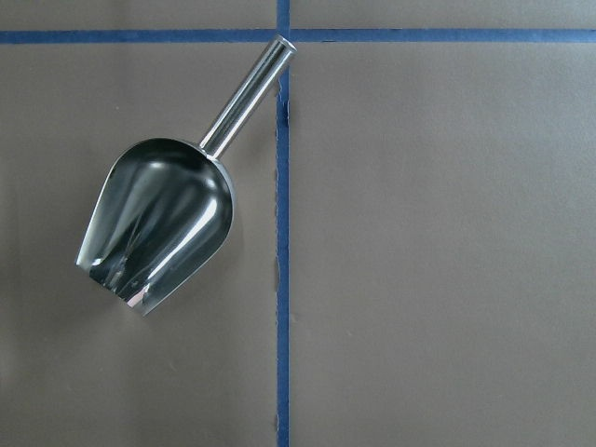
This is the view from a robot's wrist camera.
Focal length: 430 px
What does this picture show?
A shiny metal scoop with a cylindrical handle lies on a grey-brown surface marked with blue lines.
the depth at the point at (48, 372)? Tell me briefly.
It's 14.5 in away.
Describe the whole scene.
A polished metal scoop rests on a plain grey-brown surface, with its handle pointing to the upper right and its open end to the lower left. A blue line runs down the middle of the surface and another crosses it near the top. The right side of the surface is empty.
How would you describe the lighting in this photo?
Dim and soft, with some bright reflections
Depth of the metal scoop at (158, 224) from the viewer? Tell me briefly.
The camera is 12.8 in from the metal scoop at (158, 224).
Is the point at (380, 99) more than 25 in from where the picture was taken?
No
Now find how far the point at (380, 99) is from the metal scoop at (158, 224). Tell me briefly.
Close to 7.9 in.
